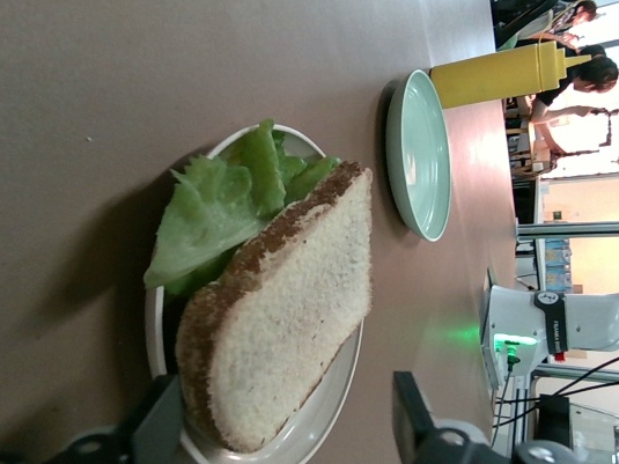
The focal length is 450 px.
what is the distance from camera to the spot at pixel (444, 51) minus the distance to the sandwich at pixel (279, 319)
Measure in m. Reply in plain English.
The depth of the spot at pixel (444, 51) exceeds that of the sandwich at pixel (279, 319) by 0.540 m.
The spot at pixel (427, 444) — depth in m? Reply in plain English.
The estimated depth of the spot at pixel (427, 444) from the camera is 0.108 m.
Please compare the spot at pixel (452, 453) and the spot at pixel (289, 6) and say which is nearer to the camera. Reply in plain English.
Measured from the camera, the closer of the spot at pixel (452, 453) and the spot at pixel (289, 6) is the spot at pixel (452, 453).
Identify whichever of the spot at pixel (407, 378) and the spot at pixel (413, 23) lies farther from the camera. Reply in plain English.
Seen from the camera, of the spot at pixel (407, 378) and the spot at pixel (413, 23) the further one is the spot at pixel (413, 23).
Tell me if the spot at pixel (81, 152) is beyond 0.4 m from the camera. (yes/no)
No
